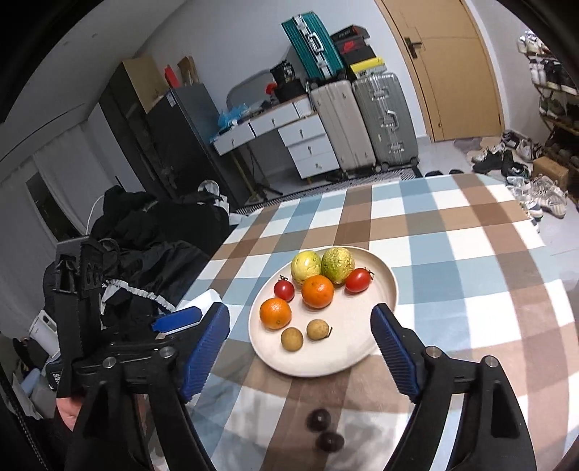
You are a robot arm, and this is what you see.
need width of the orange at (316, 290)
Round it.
0.04 metres.
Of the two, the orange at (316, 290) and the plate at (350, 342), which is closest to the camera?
The plate.
